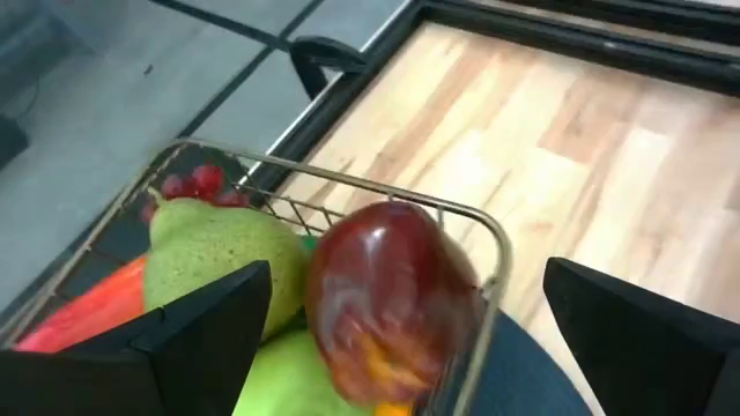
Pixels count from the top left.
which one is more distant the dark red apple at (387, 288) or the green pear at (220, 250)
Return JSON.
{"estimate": "green pear"}
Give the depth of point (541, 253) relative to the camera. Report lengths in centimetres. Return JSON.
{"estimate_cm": 27.2}
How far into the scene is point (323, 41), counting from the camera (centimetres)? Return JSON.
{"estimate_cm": 38.2}
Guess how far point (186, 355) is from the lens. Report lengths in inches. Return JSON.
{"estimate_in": 2.7}
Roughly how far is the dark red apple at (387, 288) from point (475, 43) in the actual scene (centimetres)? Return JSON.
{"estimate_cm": 34.1}
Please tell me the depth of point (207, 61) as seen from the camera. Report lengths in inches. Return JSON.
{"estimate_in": 77.8}
